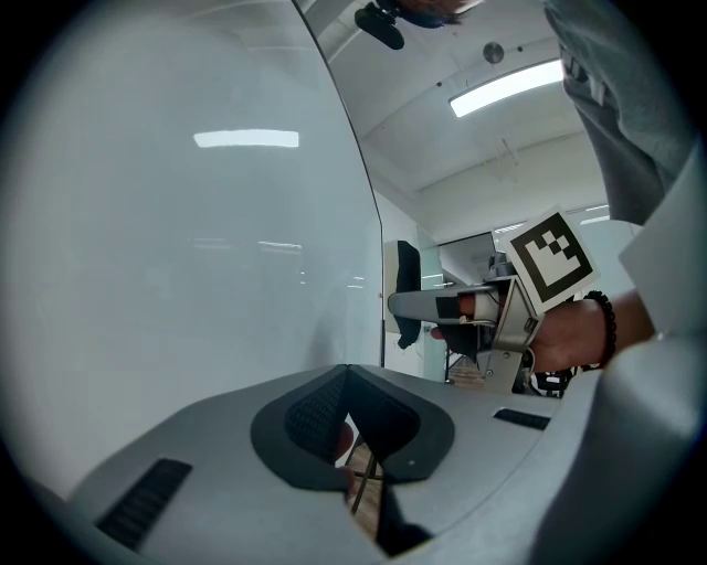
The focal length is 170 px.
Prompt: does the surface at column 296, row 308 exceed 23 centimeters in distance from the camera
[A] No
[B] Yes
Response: [A] No

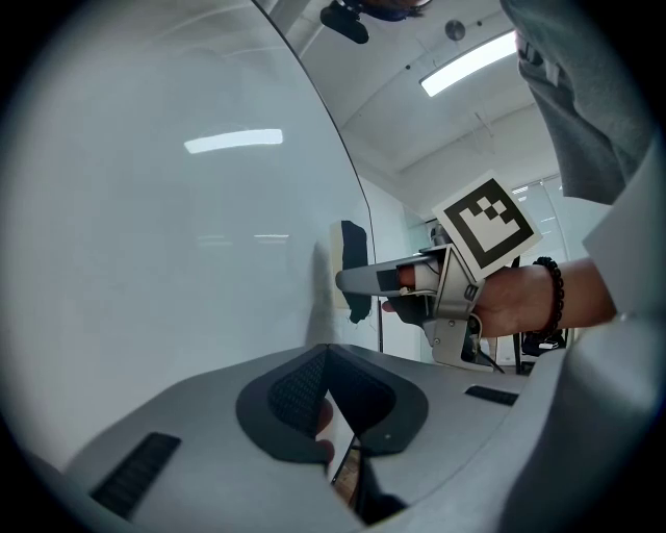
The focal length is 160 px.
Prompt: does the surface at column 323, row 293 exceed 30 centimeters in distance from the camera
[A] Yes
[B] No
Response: [B] No

